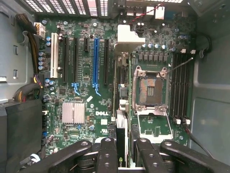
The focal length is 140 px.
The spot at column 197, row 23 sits 11.6 inches from the camera.
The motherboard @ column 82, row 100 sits 11.4 inches from the camera.
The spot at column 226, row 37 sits 8.9 inches from the camera.
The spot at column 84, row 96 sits 11.5 inches from the camera.
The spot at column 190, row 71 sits 11.8 inches from the camera.
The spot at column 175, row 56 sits 11.6 inches from the camera.
